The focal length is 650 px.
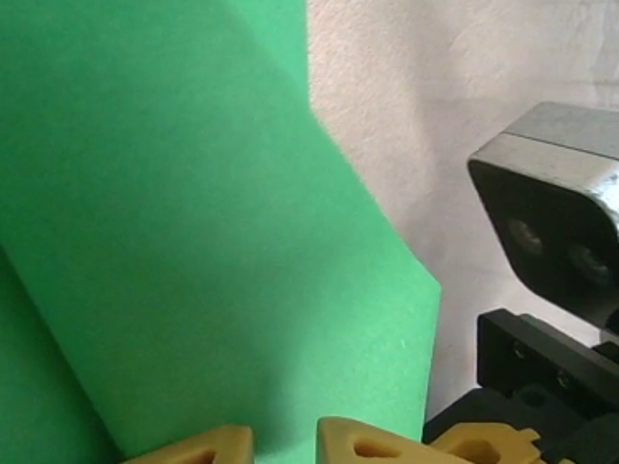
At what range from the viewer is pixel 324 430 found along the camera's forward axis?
0.285 feet

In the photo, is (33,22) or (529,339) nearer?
(33,22)

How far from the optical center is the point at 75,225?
2.70 inches

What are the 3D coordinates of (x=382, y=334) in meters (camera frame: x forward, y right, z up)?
(0.113, 0.012, -0.018)

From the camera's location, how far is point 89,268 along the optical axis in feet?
0.234

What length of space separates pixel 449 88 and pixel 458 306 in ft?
0.226

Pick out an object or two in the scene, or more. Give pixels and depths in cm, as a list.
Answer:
- table (446,4): 15.7 cm
- paper (85,235): 7.0 cm

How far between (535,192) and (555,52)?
0.519 feet

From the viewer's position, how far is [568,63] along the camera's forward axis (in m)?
0.282

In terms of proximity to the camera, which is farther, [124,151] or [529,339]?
[529,339]

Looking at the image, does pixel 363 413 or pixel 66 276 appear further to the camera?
pixel 363 413

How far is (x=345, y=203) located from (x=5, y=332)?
53 millimetres

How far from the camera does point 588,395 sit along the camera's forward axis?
0.154 meters

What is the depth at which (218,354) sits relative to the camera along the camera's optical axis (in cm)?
8.7

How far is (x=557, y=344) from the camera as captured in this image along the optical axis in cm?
17.2

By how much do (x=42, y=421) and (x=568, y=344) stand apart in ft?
0.461

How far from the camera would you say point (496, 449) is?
0.473 feet

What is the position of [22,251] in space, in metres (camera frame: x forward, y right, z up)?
(0.066, -0.030, -0.002)
